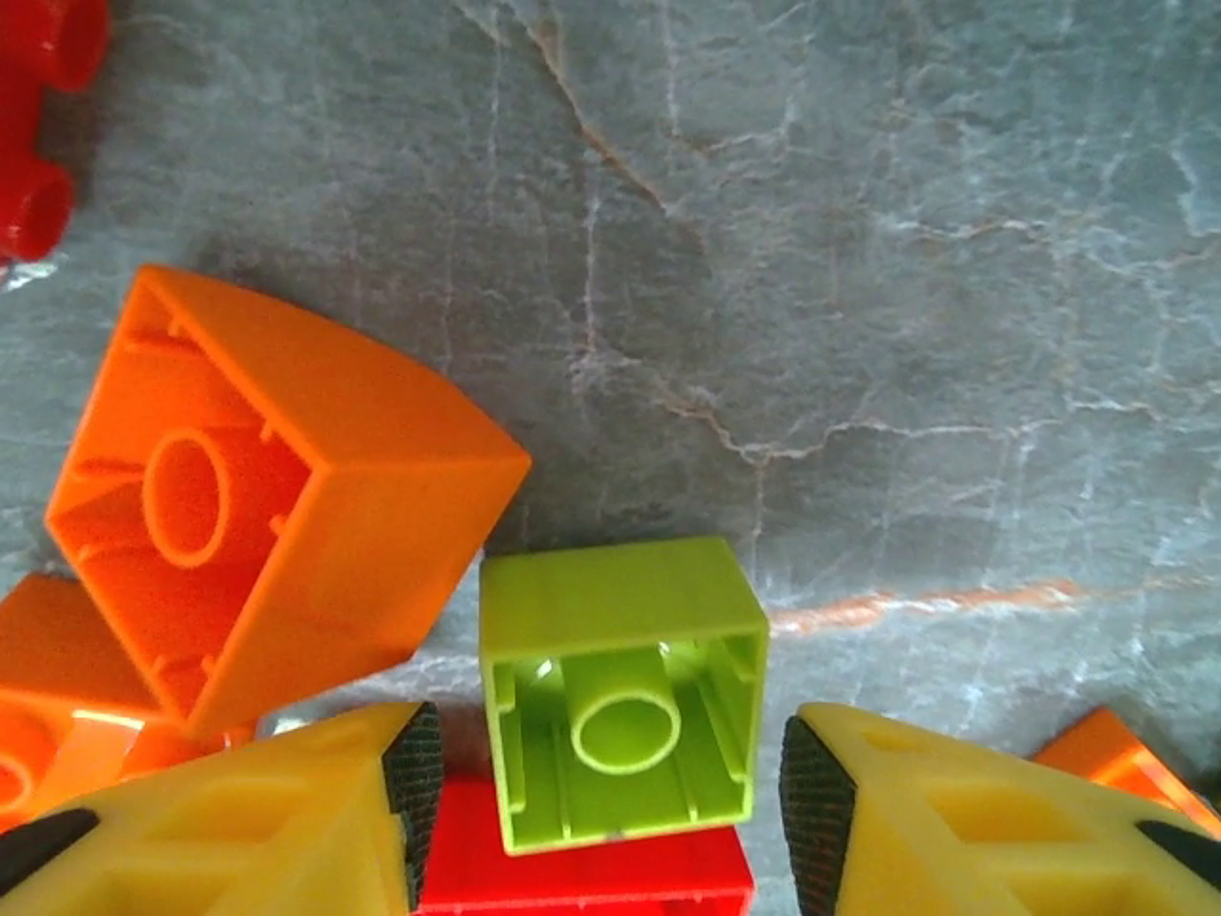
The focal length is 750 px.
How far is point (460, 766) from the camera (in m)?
0.115
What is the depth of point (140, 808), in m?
0.064
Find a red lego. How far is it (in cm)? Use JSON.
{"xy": [52, 39], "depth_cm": 6.0}
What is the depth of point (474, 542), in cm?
8.3
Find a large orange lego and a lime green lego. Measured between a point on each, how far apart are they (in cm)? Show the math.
Large orange lego: pixel (277, 500), depth: about 6.9 cm
Lime green lego: pixel (620, 653), depth: about 8.8 cm
Difference across the image: about 3.7 cm
Depth difference = 8.8 - 6.9 = 1.9 cm
Total distance = sqrt(difference across the image^2 + depth difference^2) = sqrt(3.7^2 + 1.9^2) = 4.2 cm
